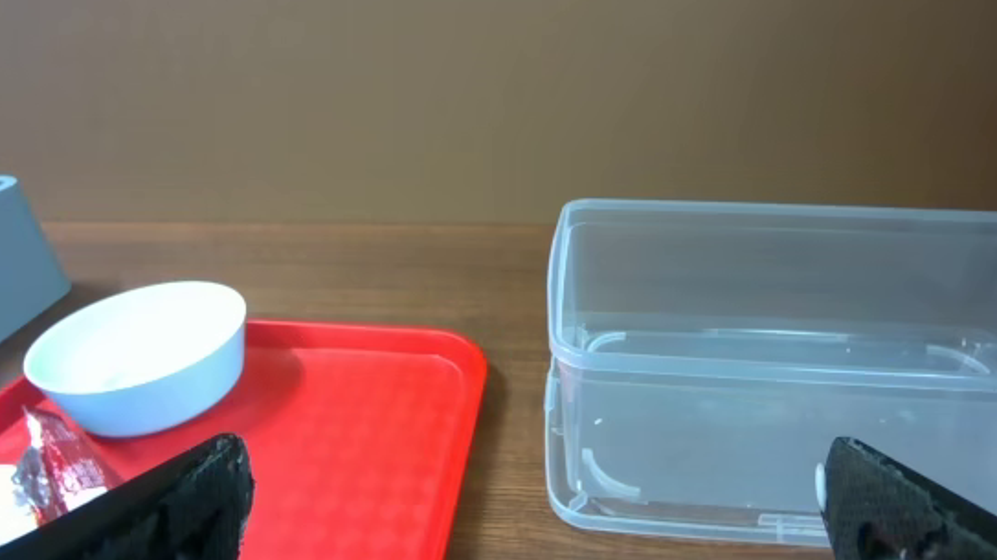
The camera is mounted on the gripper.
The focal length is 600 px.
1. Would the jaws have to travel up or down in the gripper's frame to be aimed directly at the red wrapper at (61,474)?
down
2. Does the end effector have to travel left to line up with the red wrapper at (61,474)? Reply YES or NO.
YES
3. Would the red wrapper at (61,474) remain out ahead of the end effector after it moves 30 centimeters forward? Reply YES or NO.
NO
